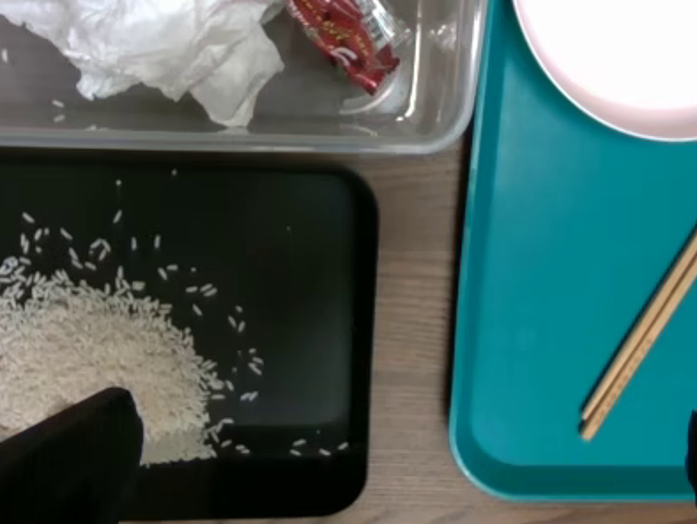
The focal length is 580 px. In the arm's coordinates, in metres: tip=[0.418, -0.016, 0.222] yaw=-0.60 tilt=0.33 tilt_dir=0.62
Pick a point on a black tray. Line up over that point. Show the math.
Black tray: pixel (271, 227)
Going straight down, the gripper lands at: (367, 221)
Gap right in the image ~ -0.052 m
Gap up in the image ~ -0.004 m
Image right, in the arm's axes = (cos(yaw), sin(yaw)) = (cos(-0.60), sin(-0.60)) = (0.825, -0.565)
Image up, in the arm's axes = (-sin(yaw), cos(yaw)) = (0.565, 0.825)
Move = gap right * image right + gap up * image up = -0.052 * (0.825, -0.565) + (-0.004) * (0.565, 0.825) = (-0.045, 0.026) m
New position = tip + move = (0.418, -0.016) + (-0.045, 0.026) = (0.373, 0.010) m
Length of the move = sqrt((-0.045)**2 + 0.026**2) = 0.052 m
Lined up to begin with (within 0.02 m)? 0.052 >= 0.02, so no
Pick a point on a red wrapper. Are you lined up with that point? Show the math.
Red wrapper: pixel (335, 2)
Going straight down, the gripper lands at: (367, 221)
Gap right in the image ~ -0.017 m
Gap up in the image ~ 0.107 m
Image right, in the arm's axes = (cos(yaw), sin(yaw)) = (cos(-0.60), sin(-0.60)) = (0.825, -0.565)
Image up, in the arm's axes = (-sin(yaw), cos(yaw)) = (0.565, 0.825)
Move = gap right * image right + gap up * image up = -0.017 * (0.825, -0.565) + 0.107 * (0.565, 0.825) = (0.046, 0.098) m
New position = tip + move = (0.418, -0.016) + (0.046, 0.098) = (0.464, 0.082) m
Length of the move = sqrt(0.046**2 + 0.098**2) = 0.108 m
Lined up (within 0.02 m)? 0.108 >= 0.02, so no
